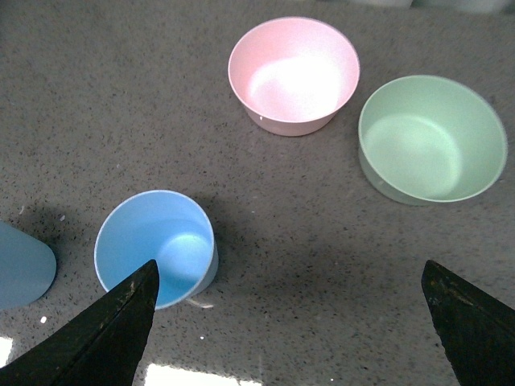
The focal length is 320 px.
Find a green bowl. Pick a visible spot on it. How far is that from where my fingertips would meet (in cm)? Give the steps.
Where the fingertips would meet: pixel (283, 268), depth ≈ 10.0 cm
Green bowl: pixel (433, 144), depth ≈ 30.3 cm
Ahead = object depth − fingertip depth = 30.3 − 10.0 = 20.3 cm
Right of the fingertips ≈ 15.9 cm
Down from the fingertips ≈ -7.3 cm
Distance = √(ahead² + right² + down²) = √(20.3² + 15.9² + (-7.3)²) = 26.8 cm
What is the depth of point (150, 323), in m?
0.093
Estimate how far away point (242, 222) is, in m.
0.290
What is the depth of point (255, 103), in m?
0.330
